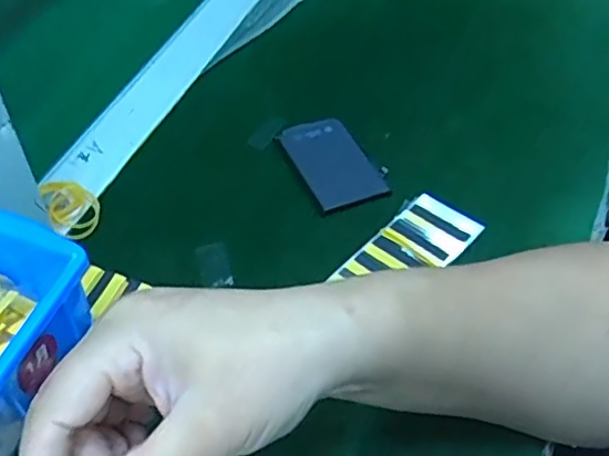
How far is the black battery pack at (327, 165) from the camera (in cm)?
43.1
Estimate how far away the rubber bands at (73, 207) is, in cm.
41.3
